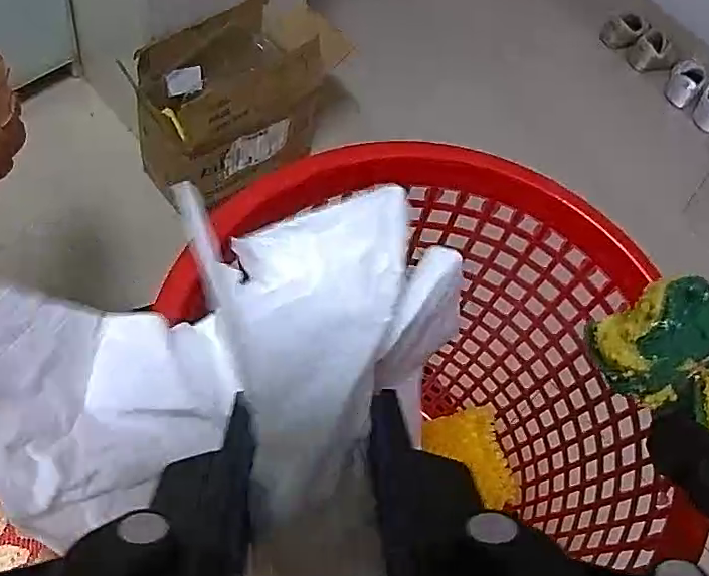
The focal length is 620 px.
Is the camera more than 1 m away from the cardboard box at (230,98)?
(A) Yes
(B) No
(B) No
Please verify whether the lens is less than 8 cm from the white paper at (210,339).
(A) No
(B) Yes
(A) No
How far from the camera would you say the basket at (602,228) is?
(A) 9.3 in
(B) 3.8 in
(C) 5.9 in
(A) 9.3 in
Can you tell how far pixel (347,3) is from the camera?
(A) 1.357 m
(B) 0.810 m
(A) 1.357 m
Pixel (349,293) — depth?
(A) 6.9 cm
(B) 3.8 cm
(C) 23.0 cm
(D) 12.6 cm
(D) 12.6 cm
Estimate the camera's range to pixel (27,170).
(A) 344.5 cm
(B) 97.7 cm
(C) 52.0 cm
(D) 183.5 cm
(B) 97.7 cm
